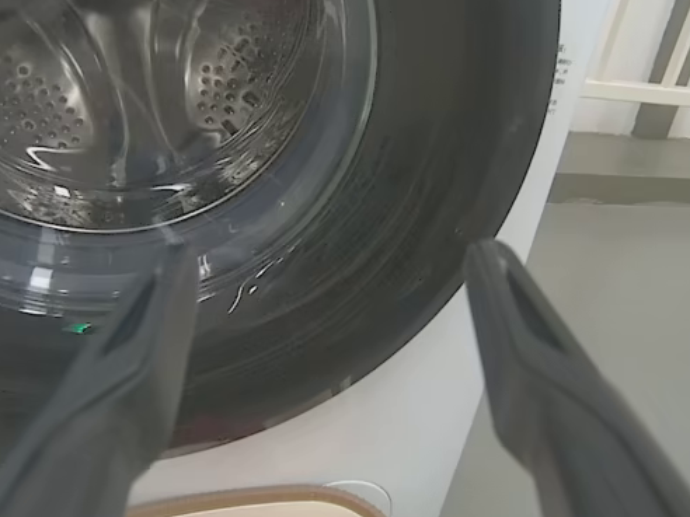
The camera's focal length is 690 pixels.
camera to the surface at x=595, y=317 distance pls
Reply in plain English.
About 1.184 m.
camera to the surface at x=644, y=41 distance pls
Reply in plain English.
About 1.787 m.
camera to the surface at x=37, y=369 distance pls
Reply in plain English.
About 0.419 m.
